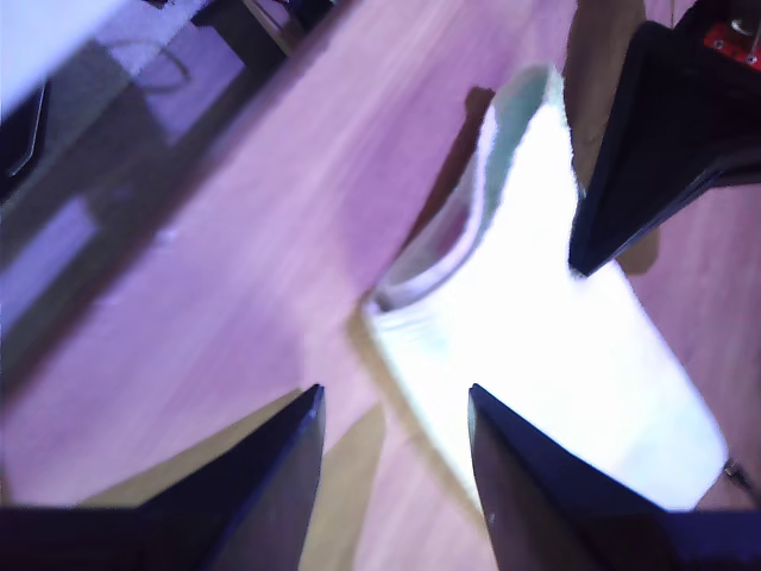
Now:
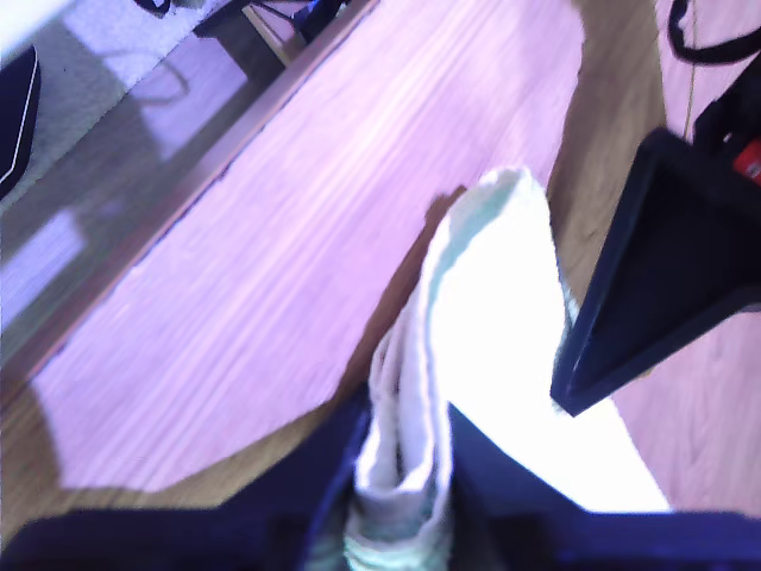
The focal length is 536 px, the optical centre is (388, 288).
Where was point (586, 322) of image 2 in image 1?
[597, 193]
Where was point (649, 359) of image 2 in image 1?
[650, 215]
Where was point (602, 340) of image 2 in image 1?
[610, 207]
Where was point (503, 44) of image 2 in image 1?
out of view
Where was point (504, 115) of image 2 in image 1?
[520, 28]
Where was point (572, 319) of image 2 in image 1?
[582, 205]
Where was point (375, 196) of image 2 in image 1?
[427, 80]
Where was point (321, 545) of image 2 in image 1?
on the gripper
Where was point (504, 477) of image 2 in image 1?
on the gripper
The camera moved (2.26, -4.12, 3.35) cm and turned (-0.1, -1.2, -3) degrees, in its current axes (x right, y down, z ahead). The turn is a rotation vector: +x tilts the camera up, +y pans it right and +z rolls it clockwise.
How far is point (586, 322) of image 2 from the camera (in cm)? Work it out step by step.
In image 1: (597, 193)
Lens distortion: small
Without the rotation = (597, 193) rotated by (0.1, 1.2, 3) degrees = (615, 203)
Parallax in y = 203 − 322 = -119 px
Pixels from centre = 203 − 288 = -85 px
Depth = (focal length × move down − pixels from centre × move ahead) ÷ parallax = (536 × (-4.12) − (-85) × 3.35) ÷ (-119) = (-2208.32 − (-284.75)) ÷ (-119) = -1923.57 ÷ (-119) = 16.2 cm
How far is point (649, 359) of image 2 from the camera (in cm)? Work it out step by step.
In image 1: (650, 215)
Lens distortion: small
Without the rotation = (650, 215) rotated by (0.1, 1.2, 3) degrees = (668, 228)
Parallax in y = 228 − 359 = -131 px
Pixels from centre = 228 − 288 = -60 px
Depth = (focal length × move down − pixels from centre × move ahead) ÷ parallax = (536 × (-4.12) − (-60) × 3.35) ÷ (-131) = (-2208.32 − (-201)) ÷ (-131) = -2007.32 ÷ (-131) = 15.3 cm
